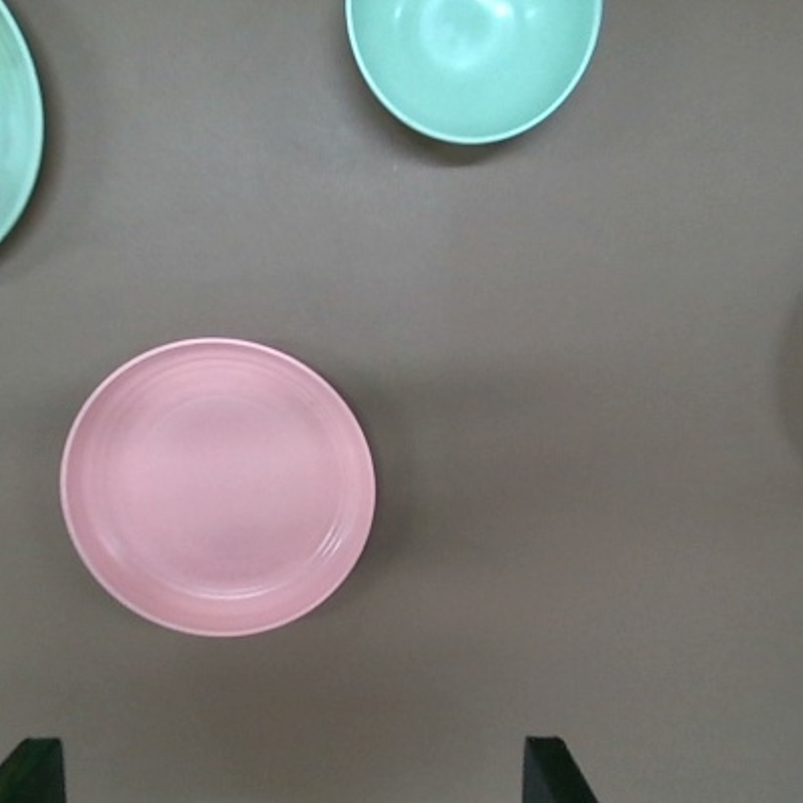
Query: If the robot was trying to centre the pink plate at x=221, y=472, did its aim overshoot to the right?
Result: Yes.
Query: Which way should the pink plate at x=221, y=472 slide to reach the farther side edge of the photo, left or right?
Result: Right.
